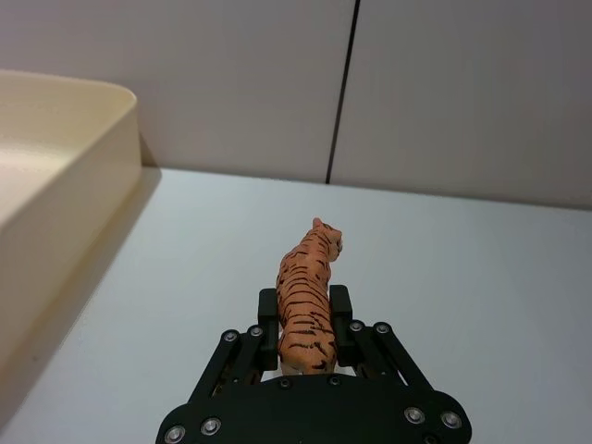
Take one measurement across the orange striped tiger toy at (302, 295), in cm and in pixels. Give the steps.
Physical span ≈ 2.3 cm
Edges: (277, 294), (329, 297)
Span in pixels = √((329 - 277)² + (297 - 294)²) = 52 px
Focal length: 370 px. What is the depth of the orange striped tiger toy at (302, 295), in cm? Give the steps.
Distance from the camera = focal length · physical span / span in pixels = 370 · 2.3 / 52 = 16.4 cm
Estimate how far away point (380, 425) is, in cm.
9.9
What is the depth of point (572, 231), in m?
0.35
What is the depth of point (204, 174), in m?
0.37
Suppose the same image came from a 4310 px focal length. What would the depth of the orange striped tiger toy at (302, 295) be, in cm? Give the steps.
Distance from the camera = focal length · physical span / span in pixels = 4310 · 2.3 / 52 = 190.6 cm
